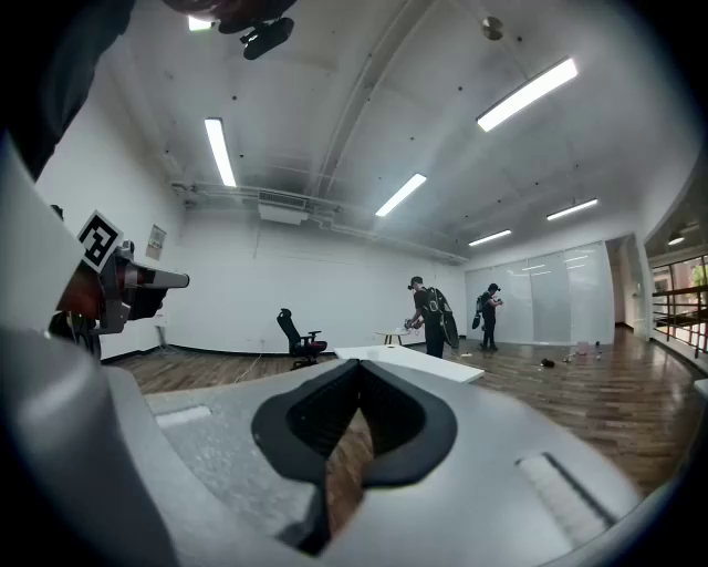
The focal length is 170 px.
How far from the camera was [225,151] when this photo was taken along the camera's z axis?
1396 mm

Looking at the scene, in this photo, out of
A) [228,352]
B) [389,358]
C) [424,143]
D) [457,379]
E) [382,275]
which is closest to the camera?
[457,379]

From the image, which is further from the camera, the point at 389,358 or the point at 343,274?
the point at 343,274

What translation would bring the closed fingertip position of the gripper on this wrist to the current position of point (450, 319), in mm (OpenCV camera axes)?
(1196, 432, 1902)

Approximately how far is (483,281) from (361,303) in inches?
146.25

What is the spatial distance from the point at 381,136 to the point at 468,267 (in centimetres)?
456.1

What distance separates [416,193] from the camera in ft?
10.485

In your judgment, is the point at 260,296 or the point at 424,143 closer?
the point at 424,143

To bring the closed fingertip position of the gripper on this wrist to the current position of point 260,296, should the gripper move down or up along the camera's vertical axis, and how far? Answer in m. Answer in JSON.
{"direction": "down", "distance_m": 0.210}

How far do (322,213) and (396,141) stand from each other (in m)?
1.775

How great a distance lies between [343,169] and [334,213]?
31.80 inches

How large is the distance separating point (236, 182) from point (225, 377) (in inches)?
108.48

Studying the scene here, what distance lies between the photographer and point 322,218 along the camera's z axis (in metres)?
2.984

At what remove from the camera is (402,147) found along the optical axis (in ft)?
6.986

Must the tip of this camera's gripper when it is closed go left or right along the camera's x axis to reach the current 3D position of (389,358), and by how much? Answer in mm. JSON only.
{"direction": "right", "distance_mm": 209}

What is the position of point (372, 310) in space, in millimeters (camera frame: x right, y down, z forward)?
(288, 637, 3723)

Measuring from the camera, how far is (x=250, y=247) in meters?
2.896

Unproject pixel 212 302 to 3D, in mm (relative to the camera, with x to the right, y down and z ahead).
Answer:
(-2711, 383, 2527)

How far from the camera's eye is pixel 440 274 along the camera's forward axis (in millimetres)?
4718

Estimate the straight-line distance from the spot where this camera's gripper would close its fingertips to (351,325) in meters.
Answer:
3.498

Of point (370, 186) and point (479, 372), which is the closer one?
point (479, 372)

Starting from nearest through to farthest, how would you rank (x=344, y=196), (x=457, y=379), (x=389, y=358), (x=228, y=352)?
(x=457, y=379) → (x=389, y=358) → (x=228, y=352) → (x=344, y=196)

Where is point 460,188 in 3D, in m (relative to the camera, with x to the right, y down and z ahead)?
(2.085, -1.924, 2.899)

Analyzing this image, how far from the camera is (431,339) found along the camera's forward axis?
1995 mm

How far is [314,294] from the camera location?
3.285 m

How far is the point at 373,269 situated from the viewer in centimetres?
386.5

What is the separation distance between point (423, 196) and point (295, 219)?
8.805ft
